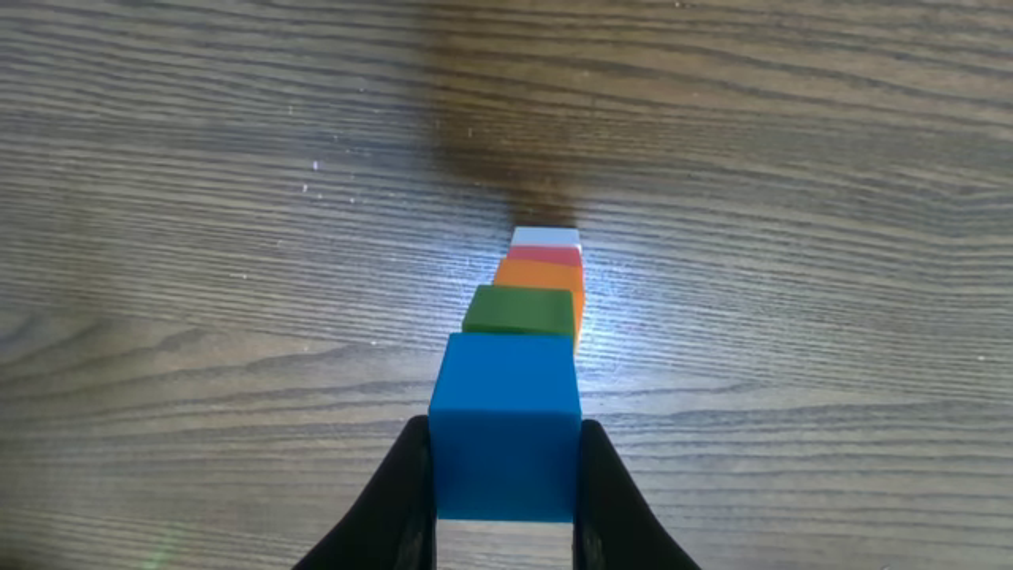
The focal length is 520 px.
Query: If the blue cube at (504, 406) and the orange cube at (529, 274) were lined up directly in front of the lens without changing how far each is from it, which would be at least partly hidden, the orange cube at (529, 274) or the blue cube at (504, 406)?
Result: the orange cube
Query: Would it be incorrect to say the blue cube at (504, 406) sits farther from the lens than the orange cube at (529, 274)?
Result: yes
